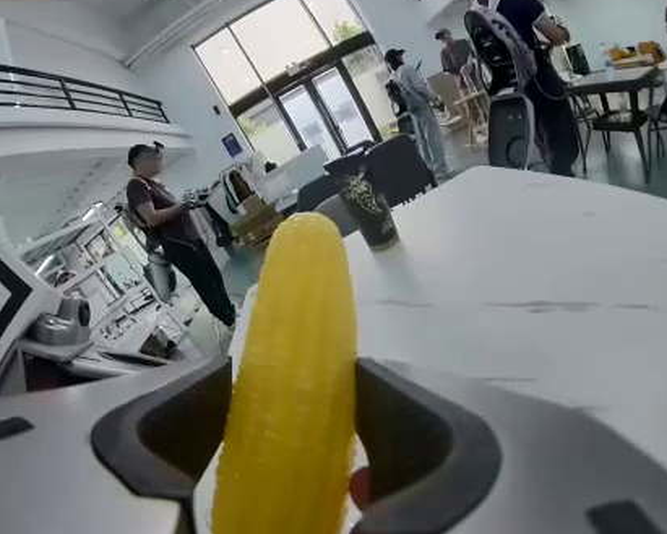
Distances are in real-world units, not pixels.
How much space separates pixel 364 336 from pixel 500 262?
0.671 ft

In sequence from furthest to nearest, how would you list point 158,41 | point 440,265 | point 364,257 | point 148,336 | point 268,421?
point 158,41
point 148,336
point 364,257
point 440,265
point 268,421

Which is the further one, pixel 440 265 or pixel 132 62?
pixel 132 62

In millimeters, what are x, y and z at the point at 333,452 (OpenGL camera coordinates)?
(2, -64, -76)

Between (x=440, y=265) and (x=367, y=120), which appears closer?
(x=440, y=265)

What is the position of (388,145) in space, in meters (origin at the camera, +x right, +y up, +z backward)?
(0.337, 0.696, -1.337)

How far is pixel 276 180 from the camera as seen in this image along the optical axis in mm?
1964

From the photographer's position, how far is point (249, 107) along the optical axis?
4194 mm

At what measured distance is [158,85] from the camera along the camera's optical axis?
11.582 feet

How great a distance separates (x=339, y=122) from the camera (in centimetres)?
465.2

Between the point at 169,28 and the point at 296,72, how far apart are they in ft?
8.955

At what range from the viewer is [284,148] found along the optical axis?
4.647 meters

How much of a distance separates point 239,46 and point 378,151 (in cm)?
487.8

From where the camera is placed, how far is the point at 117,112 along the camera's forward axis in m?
2.498

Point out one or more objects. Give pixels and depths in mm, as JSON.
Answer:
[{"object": "corn cob", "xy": [286, 395], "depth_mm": 78}]

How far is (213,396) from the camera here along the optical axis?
7.4 cm

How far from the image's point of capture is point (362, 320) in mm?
344

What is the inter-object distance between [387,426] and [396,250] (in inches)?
15.81
